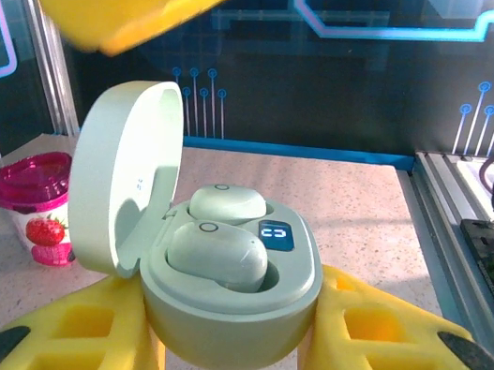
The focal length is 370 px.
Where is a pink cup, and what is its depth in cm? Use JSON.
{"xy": [29, 186], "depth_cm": 36.9}
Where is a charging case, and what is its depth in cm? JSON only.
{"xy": [220, 329], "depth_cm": 6.3}
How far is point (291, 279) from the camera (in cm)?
7.1
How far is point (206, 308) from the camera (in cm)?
6.3
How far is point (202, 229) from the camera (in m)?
0.076
